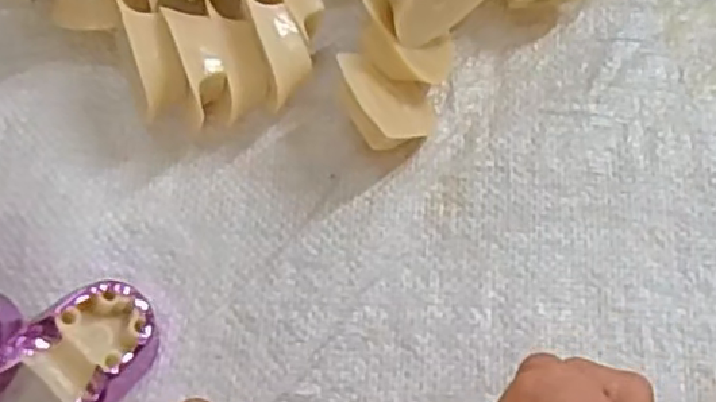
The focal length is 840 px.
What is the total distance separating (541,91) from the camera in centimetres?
34.6

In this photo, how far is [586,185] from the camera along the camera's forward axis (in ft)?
1.097

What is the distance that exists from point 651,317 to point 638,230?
35 mm

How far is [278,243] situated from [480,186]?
3.28 inches

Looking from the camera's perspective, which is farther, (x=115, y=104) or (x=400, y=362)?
(x=115, y=104)

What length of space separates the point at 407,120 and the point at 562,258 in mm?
81

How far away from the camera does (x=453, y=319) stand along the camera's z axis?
319 mm

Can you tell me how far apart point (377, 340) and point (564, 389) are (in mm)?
118

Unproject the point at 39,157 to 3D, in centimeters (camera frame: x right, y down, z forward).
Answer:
(-12.7, -1.8, 33.4)

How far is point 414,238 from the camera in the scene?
1.081 ft

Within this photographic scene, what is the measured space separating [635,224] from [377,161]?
10.5 centimetres

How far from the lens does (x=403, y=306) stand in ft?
1.052

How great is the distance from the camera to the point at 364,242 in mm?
327

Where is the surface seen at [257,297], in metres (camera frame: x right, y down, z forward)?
(-0.038, 0.036, 0.322)

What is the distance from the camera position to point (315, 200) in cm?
33.4

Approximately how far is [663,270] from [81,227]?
0.226 meters

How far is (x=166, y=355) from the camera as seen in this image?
1.034ft

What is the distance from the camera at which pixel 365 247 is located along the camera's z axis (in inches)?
12.83

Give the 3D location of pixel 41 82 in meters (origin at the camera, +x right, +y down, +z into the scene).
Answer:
(-0.132, -0.050, 0.347)
